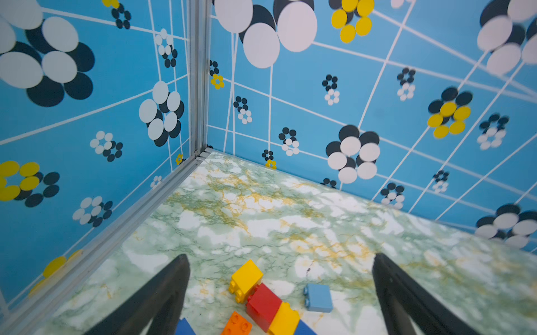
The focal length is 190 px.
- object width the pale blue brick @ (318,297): 4 cm.
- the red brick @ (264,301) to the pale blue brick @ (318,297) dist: 9 cm.
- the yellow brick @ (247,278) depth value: 28 cm.
